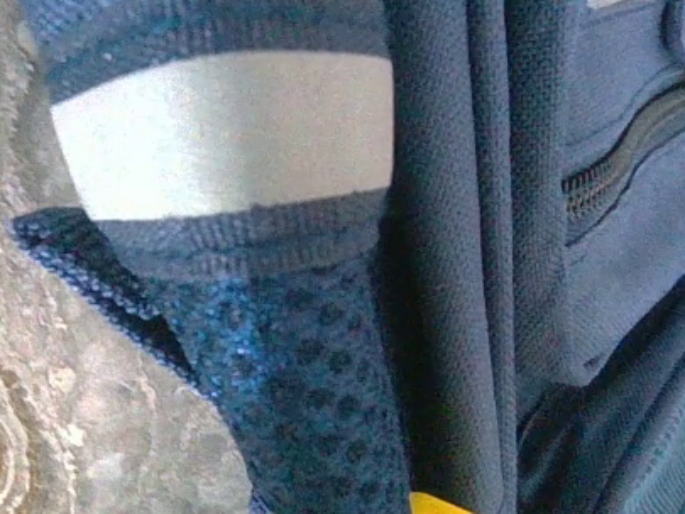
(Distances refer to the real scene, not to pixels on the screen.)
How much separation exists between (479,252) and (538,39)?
36mm

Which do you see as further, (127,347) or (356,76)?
(127,347)

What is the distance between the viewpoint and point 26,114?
0.134 metres

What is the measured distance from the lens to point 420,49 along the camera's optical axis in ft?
0.266

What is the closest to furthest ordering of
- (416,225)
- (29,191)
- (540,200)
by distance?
(416,225) < (540,200) < (29,191)

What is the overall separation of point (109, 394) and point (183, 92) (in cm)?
12.6

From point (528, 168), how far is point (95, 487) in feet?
0.424

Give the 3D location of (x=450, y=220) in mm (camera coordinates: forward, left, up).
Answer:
(88, -14, 5)

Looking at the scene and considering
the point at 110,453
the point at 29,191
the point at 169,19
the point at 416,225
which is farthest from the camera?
the point at 110,453

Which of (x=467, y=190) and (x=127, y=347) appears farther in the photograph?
(x=127, y=347)

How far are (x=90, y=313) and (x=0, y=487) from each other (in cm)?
4.4

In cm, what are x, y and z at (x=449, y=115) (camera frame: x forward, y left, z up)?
(8.5, -1.3, 1.8)

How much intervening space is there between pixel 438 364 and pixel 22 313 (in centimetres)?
9.6

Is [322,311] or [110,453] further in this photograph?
[110,453]

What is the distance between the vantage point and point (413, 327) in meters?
0.092

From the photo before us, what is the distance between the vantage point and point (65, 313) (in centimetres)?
14.9

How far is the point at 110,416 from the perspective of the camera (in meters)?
0.163

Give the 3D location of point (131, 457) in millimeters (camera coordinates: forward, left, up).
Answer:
(169, 54, -52)

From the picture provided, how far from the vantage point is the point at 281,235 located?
0.181 feet

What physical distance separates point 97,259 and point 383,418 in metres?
0.046

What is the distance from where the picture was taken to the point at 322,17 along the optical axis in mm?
55

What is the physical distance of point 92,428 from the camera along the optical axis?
0.160 metres

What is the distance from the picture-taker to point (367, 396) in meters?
0.061
